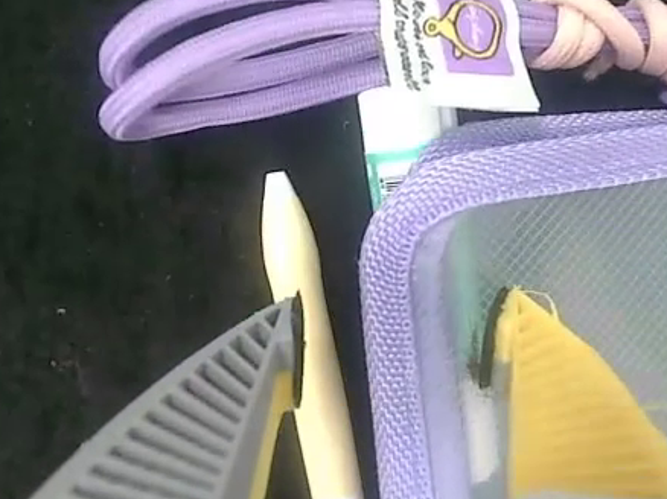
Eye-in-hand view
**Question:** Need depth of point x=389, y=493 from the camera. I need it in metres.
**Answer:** around 0.144 metres

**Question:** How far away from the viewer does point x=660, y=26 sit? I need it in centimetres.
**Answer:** around 12.9 centimetres

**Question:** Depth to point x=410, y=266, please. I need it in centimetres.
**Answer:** around 13.3 centimetres

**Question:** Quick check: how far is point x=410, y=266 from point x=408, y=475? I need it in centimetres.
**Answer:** around 4.3 centimetres

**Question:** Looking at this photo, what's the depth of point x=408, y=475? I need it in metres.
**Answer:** around 0.142 metres

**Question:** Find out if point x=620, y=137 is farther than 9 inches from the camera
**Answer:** no

